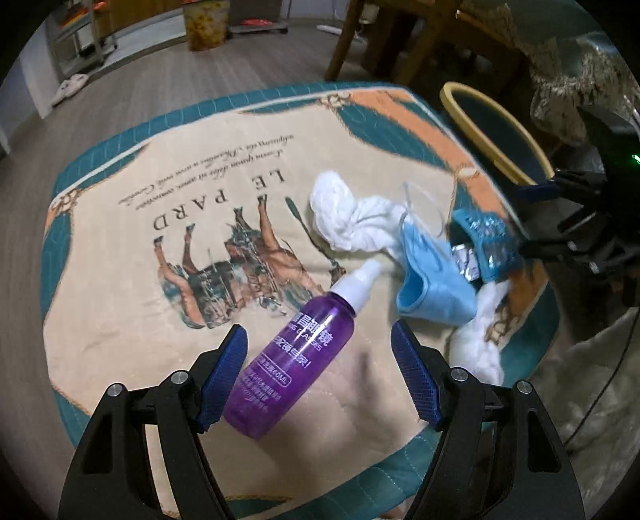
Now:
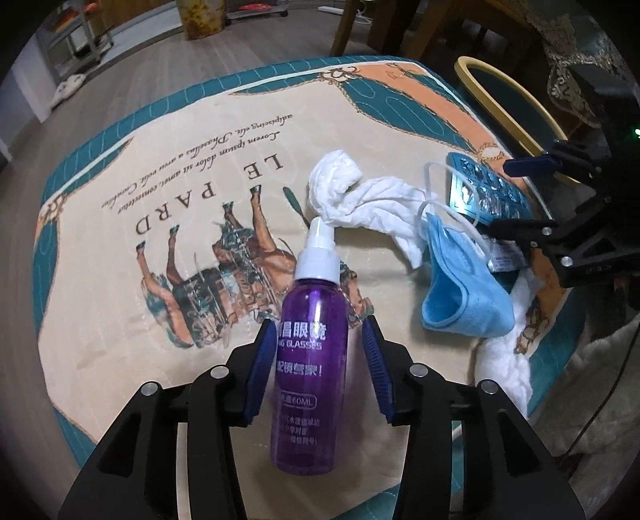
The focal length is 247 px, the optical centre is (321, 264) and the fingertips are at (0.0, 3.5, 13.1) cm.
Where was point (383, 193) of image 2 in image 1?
[372, 211]
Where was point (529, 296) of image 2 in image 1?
[499, 295]
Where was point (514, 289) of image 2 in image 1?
[483, 288]
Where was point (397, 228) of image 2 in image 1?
[386, 243]
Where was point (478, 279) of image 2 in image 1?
[444, 275]
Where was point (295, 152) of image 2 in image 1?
[296, 168]
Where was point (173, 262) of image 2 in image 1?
[189, 255]
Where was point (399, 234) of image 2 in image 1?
[388, 246]
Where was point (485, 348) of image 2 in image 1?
[456, 335]
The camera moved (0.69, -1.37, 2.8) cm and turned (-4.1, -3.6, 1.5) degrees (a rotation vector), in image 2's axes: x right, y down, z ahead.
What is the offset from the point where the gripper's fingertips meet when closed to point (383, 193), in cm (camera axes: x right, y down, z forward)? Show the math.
In image 1: (372, 211)
Lens distortion: too large to triangulate
Depth ≈ 14.1 cm
Right of the camera ≈ 3.8 cm
Down from the camera ≈ -4.3 cm
From the fingertips = (right, down, depth) − fingertips = (3.8, -4.3, 14.1) − (0.0, 3.5, 13.1) = (3.8, -7.8, 1.0) cm
Between the fingers? no
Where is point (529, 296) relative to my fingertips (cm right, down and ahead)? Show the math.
In image 1: (499, 295)
Lens distortion: too large to triangulate
Depth ≈ 12.8 cm
Right of the camera ≈ 14.9 cm
Down from the camera ≈ 2.3 cm
From the fingertips = (right, down, depth) − fingertips = (14.9, 2.3, 12.8) − (0.0, 3.5, 13.1) = (14.9, -1.2, -0.3) cm
Between the fingers? no
